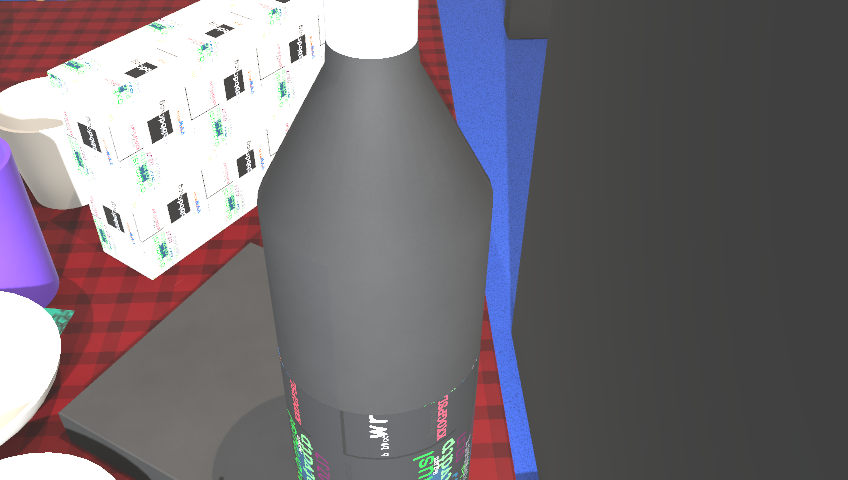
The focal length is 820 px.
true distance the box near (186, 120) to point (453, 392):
328 millimetres
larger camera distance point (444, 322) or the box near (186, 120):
The box near (186, 120)
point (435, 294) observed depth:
288 millimetres
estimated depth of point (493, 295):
1471 millimetres
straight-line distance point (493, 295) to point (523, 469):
364 millimetres
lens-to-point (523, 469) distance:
1195 millimetres
